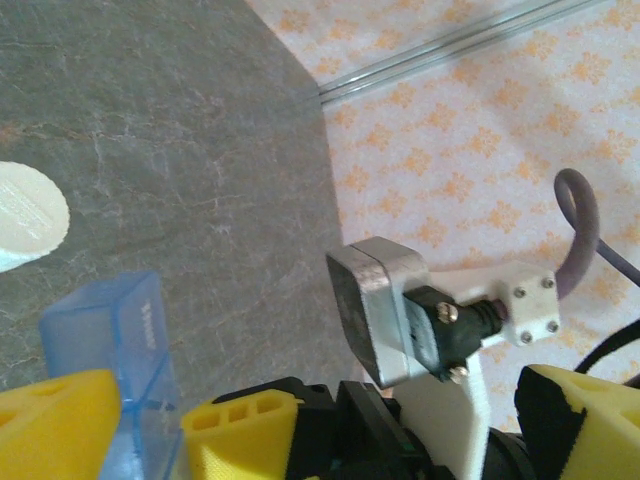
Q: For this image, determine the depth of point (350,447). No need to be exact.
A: Approximately 148mm.
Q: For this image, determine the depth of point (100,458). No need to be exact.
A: Approximately 84mm.
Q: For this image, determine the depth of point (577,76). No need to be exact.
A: Approximately 656mm.
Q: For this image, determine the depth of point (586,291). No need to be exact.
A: Approximately 611mm.
